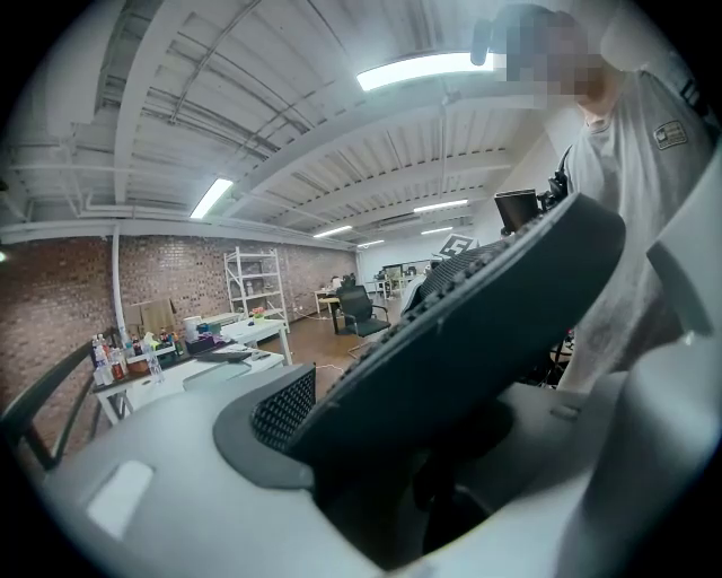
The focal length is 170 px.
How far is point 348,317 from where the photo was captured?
2.242m

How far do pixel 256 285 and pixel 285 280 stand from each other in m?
1.013

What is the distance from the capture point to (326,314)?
17.380 feet

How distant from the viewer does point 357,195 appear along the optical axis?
3.181 meters

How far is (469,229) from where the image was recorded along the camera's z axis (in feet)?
14.019

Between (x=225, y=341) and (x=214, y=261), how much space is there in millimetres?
2632

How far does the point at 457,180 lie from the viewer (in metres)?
3.196

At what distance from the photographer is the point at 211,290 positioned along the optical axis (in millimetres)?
2695

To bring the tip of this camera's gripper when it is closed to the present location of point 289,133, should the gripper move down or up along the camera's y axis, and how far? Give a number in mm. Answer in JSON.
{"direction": "up", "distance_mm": 1899}

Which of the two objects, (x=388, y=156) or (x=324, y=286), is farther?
(x=324, y=286)

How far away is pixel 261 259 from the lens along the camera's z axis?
3.796 m

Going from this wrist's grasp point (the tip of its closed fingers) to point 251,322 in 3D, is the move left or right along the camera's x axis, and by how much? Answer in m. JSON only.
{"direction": "left", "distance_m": 1.258}

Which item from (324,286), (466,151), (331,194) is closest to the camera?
(466,151)

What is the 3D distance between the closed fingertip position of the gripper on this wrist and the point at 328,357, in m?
2.579

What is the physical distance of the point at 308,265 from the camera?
17.704 feet

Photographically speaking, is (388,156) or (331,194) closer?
(388,156)

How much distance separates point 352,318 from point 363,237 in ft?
10.634

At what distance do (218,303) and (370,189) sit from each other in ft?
12.402

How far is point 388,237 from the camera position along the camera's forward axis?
4620 mm

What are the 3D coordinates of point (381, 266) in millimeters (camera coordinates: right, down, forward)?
(570, -561, 4895)

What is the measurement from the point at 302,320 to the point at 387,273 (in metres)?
2.855

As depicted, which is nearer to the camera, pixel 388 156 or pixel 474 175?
pixel 388 156

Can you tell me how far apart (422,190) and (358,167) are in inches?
76.30

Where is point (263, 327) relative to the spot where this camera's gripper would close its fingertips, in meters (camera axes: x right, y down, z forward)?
(-1.019, 0.374, 1.463)

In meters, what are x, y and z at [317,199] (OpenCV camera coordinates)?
(-0.999, -1.949, 3.499)

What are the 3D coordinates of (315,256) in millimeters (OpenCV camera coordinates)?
(-1581, -993, 5567)

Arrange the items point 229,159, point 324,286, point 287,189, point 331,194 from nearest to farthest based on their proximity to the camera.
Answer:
point 229,159 → point 287,189 → point 331,194 → point 324,286
